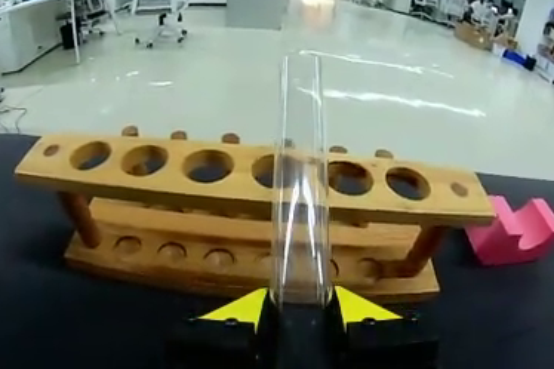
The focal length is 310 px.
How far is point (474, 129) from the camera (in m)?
2.372
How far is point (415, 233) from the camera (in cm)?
21.2
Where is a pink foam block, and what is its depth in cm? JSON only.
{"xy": [501, 246], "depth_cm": 19.6}
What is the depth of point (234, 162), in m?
0.130
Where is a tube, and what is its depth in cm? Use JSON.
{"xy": [301, 285], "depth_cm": 10.2}
